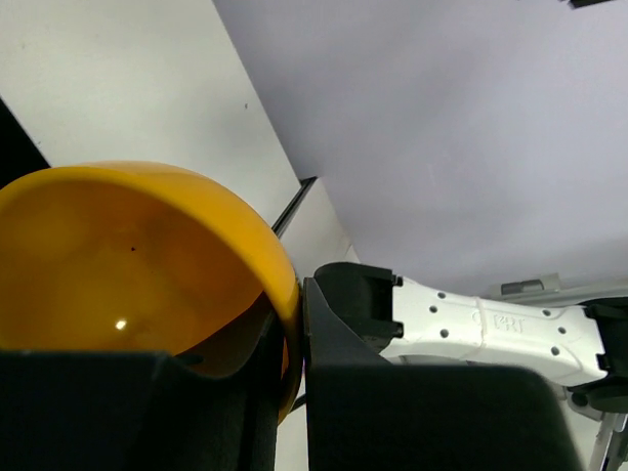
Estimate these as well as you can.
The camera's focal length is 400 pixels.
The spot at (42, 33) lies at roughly 28.5 cm from the camera.
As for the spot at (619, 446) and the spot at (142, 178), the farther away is the spot at (619, 446).
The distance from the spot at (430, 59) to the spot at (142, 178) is 47.8 cm.
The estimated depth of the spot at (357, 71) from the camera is 52.7 cm.
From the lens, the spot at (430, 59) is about 49.5 cm away.
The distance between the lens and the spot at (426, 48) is 49.0 cm.
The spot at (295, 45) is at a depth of 52.7 cm.
